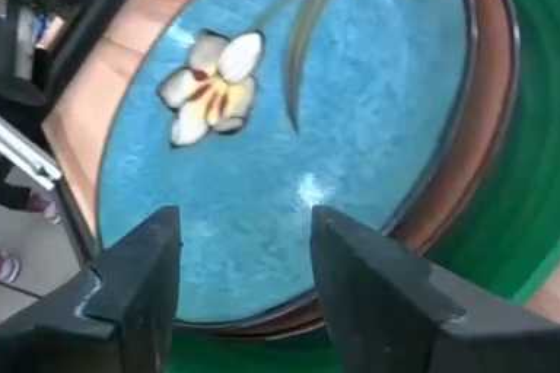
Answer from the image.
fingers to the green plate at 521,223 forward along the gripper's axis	1.9 centimeters
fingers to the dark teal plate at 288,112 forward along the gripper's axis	11.3 centimeters
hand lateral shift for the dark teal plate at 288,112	2.2 centimeters right
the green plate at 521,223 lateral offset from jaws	7.3 centimeters right
